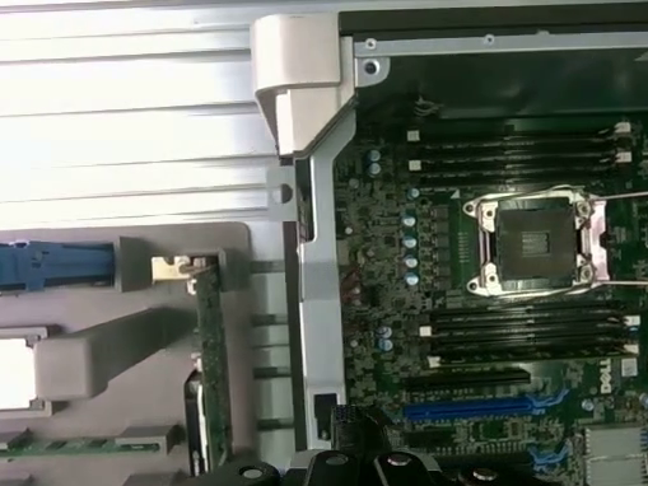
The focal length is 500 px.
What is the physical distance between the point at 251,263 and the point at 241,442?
13.4 centimetres

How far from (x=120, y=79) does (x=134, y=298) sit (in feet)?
0.536

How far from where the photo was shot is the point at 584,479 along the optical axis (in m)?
0.354

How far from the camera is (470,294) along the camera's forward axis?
35.7 centimetres

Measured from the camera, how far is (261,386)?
0.375 m

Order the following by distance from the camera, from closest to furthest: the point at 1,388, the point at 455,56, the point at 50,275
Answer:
the point at 455,56, the point at 50,275, the point at 1,388

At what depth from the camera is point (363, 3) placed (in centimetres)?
37.7

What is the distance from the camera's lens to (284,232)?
362 millimetres

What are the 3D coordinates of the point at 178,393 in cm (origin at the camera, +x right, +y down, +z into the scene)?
(-10.8, 11.3, 37.0)

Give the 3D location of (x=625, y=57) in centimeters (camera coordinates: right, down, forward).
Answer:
(14.1, -8.6, 23.3)

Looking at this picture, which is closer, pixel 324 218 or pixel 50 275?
pixel 324 218

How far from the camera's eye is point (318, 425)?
0.679 feet

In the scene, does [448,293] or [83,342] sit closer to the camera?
[83,342]

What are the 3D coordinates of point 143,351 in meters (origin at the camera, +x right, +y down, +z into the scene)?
(-0.116, 0.070, 0.321)

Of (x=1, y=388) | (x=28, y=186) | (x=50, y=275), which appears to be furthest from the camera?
(x=28, y=186)

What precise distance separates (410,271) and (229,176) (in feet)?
0.496

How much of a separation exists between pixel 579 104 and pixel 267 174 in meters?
0.235

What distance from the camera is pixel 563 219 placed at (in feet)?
1.169

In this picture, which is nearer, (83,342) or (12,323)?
(83,342)

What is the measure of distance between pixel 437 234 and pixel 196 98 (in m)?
0.204

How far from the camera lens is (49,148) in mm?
380

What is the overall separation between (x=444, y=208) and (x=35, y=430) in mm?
343

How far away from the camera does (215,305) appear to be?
32.7 cm
